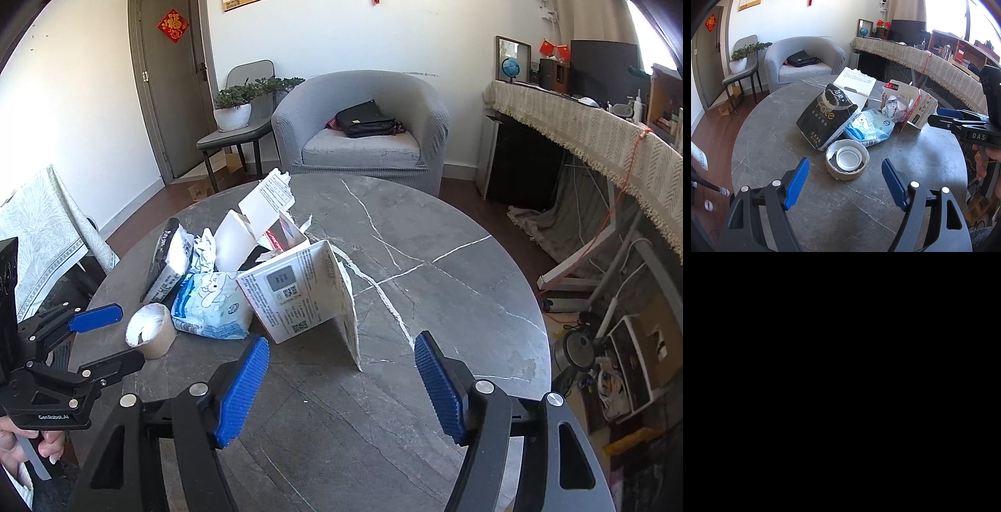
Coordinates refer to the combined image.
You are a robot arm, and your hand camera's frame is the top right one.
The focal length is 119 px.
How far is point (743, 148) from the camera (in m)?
0.13
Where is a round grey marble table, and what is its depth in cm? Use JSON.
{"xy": [772, 124], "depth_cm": 17.8}
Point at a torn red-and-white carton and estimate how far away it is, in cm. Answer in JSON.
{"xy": [921, 112], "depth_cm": 19.3}
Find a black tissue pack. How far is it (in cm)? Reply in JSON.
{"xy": [826, 116], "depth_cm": 14.1}
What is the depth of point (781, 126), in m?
0.18
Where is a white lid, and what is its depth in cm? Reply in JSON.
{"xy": [848, 157], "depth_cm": 14.8}
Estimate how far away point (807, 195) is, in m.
0.11
